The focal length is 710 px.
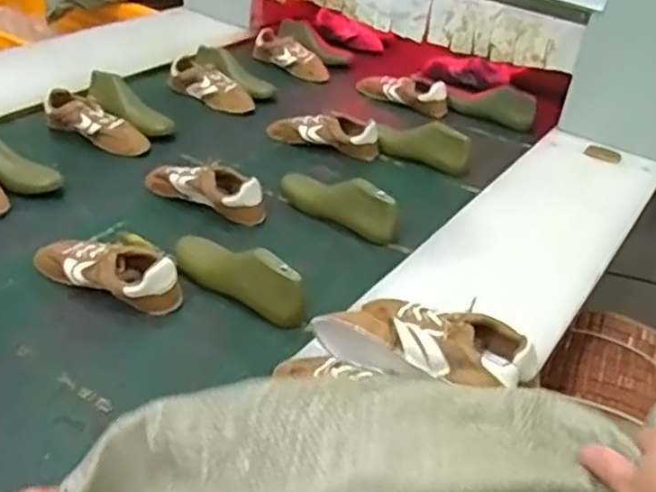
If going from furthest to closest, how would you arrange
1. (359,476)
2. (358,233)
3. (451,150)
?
(451,150) → (358,233) → (359,476)

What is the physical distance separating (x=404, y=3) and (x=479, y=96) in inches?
11.08

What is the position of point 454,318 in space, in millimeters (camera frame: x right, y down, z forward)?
(152, 87, 846)

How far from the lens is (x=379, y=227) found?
114.7cm

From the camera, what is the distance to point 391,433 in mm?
398

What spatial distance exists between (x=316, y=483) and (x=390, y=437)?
4.8cm

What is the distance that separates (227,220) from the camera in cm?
120.2

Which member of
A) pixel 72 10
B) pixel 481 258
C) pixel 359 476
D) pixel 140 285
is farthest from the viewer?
pixel 72 10

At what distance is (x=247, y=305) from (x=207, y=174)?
30.0 centimetres

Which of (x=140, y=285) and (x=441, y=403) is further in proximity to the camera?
(x=140, y=285)

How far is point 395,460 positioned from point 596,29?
4.170ft

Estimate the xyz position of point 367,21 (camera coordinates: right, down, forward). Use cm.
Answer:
(9.3, -53.5, 167.8)

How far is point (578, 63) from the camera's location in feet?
4.795

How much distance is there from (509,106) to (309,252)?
0.702 meters

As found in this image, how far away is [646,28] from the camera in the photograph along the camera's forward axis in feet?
4.447

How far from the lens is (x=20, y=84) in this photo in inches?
59.89

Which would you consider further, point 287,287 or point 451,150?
point 451,150

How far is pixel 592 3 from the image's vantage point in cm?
139.0

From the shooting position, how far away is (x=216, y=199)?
1.156m

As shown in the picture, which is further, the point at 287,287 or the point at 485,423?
the point at 287,287

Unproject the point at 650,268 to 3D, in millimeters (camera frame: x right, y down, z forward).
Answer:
(1164, 83, 2531)

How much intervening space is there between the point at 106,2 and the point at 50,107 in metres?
0.766

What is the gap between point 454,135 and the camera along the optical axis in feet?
4.477
